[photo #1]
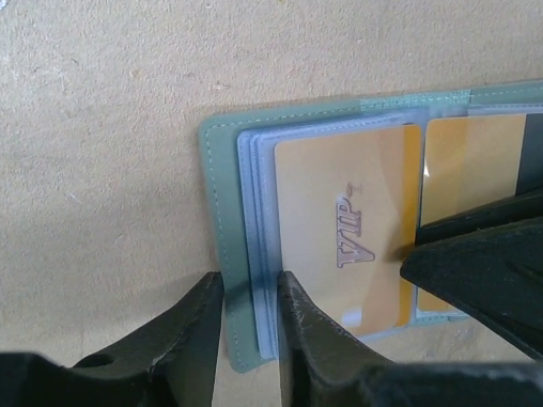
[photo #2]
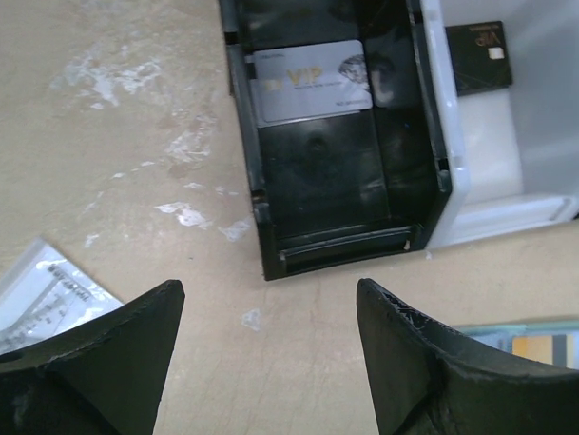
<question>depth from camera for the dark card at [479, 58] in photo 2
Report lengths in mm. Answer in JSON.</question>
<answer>{"estimate_mm": 298}</answer>
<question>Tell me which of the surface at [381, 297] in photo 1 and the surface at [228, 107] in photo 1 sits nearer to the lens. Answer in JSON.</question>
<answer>{"estimate": "surface at [228, 107] in photo 1"}</answer>
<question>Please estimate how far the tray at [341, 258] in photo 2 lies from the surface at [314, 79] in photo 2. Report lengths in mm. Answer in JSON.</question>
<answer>{"estimate_mm": 137}</answer>
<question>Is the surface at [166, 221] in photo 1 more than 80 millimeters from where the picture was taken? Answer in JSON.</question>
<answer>{"estimate": true}</answer>
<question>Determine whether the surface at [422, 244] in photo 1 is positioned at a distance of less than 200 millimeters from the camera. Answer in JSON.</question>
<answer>{"estimate": true}</answer>
